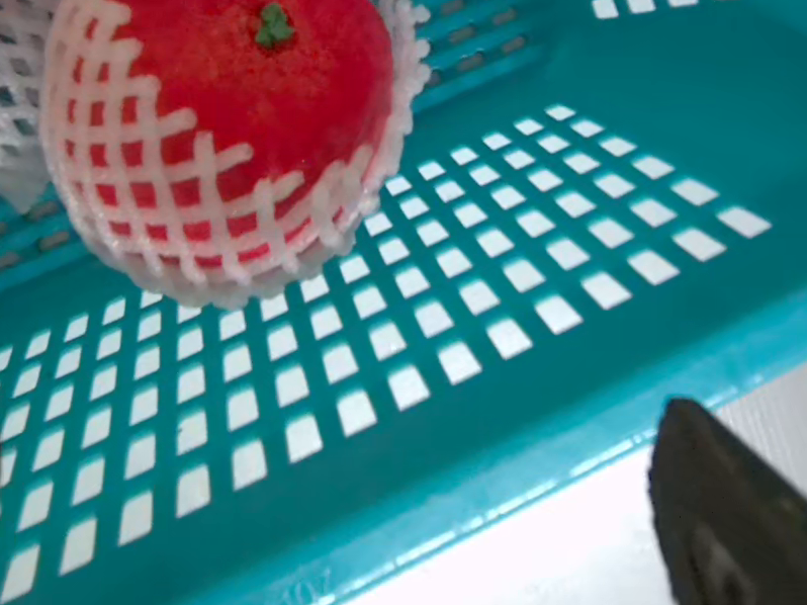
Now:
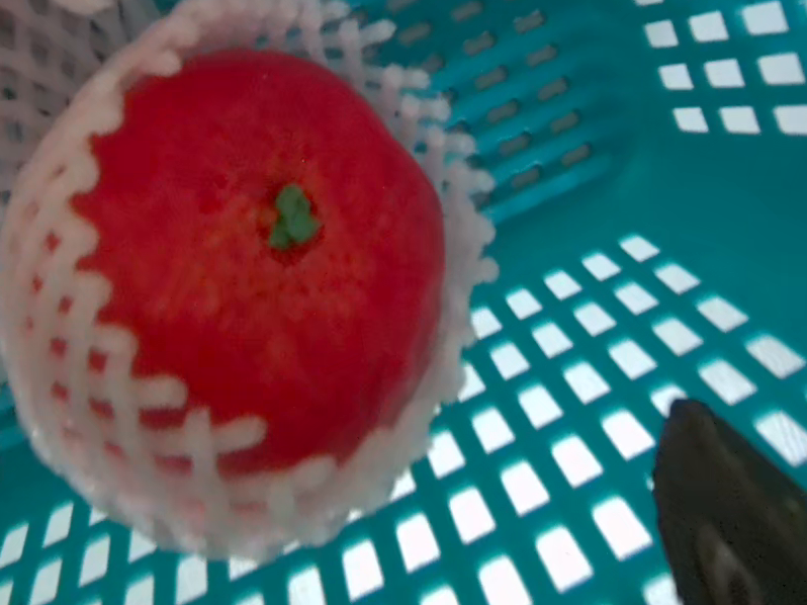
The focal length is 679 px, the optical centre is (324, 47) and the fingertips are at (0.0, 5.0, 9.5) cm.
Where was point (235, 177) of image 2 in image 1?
out of view
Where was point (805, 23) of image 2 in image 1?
out of view
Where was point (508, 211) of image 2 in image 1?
[456, 88]
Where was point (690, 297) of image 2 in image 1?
[595, 139]
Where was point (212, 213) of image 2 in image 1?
[214, 15]
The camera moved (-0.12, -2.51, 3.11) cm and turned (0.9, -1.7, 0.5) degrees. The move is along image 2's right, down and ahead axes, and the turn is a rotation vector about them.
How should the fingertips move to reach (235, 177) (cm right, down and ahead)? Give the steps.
Match in image 1: out of view, so can't triangulate
Depth by eye ≈ 9.7 cm
Right of the camera ≈ -1.3 cm
Down from the camera ≈ 1.7 cm
Offset = (right, down, depth) − fingertips = (-1.3, 1.7, 9.7) − (0.0, 5.0, 9.5) = (-1.3, -3.3, 0.2) cm
Is that point where the fingertips would close? no
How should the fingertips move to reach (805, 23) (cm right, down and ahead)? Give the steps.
Match in image 1: out of view, so can't triangulate
Depth by eye ≈ 13.3 cm
Right of the camera = (x − centre x) × depth ÷ focal length = (805 − 324) × 13.3 ÷ 679 = 9.4 cm
Down from the camera = (y − centre y) × depth ÷ focal length = (23 − 47) × 13.3 ÷ 679 = -0.5 cm
Offset = (right, down, depth) − fingertips = (9.4, -0.5, 13.3) − (0.0, 5.0, 9.5) = (9.4, -5.5, 3.8) cm
Is that point where the fingertips would close? no
